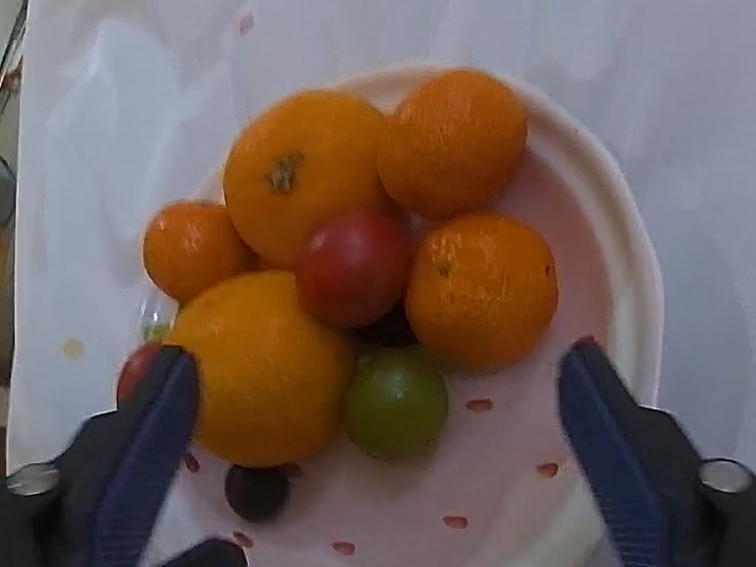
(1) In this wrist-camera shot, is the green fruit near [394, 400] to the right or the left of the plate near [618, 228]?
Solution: left
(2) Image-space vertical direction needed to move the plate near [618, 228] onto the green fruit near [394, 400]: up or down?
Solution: down
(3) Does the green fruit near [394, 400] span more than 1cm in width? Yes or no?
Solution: yes
